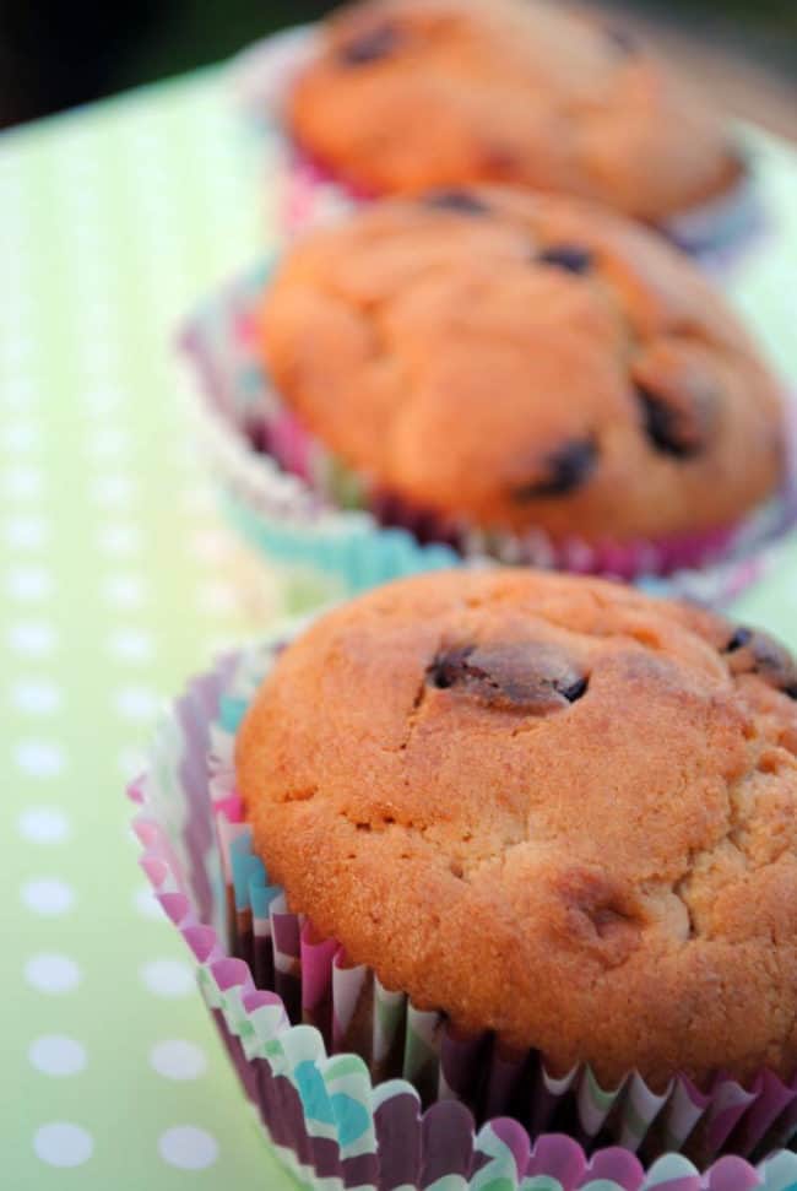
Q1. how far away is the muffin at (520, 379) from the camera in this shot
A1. 0.252 m

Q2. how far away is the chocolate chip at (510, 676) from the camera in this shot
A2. 0.202 m

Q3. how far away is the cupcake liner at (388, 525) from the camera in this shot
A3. 0.255 m

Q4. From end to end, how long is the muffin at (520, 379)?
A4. 0.062 m

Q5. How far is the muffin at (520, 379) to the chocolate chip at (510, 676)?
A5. 0.059 m

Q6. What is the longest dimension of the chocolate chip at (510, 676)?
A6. 0.014 m

